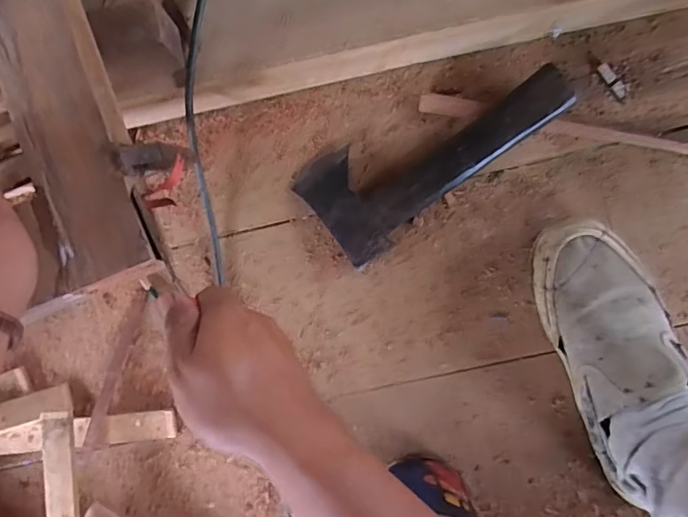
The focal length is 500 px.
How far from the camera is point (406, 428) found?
505 millimetres

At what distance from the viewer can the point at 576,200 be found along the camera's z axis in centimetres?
50.5

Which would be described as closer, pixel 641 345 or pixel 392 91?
pixel 641 345

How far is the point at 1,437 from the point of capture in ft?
1.714

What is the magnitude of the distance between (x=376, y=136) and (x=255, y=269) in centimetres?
18.5

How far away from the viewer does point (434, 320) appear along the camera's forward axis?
0.514m

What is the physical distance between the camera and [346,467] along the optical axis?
258mm

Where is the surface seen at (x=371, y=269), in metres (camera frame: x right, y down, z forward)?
(0.029, 0.012, 0.516)

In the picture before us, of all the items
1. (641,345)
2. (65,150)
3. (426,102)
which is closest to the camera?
(65,150)

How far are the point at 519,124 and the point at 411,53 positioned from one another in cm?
12.2

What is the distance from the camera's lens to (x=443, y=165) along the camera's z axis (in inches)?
19.18

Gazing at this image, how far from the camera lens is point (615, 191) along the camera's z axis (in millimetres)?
501

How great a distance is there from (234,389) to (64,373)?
1.167 feet

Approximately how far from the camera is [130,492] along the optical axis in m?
0.525

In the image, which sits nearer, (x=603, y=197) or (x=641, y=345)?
(x=641, y=345)

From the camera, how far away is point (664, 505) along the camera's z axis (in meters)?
0.384

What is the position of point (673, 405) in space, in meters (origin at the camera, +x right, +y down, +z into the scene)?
(0.260, 0.116, 0.395)

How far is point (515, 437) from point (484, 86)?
0.351 m

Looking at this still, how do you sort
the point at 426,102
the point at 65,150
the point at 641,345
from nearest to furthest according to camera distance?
the point at 65,150 < the point at 641,345 < the point at 426,102

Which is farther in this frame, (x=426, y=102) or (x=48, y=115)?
(x=426, y=102)

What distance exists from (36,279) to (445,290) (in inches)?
14.09

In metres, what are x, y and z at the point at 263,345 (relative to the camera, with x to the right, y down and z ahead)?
(-0.047, 0.051, 0.295)

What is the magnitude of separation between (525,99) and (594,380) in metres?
0.263
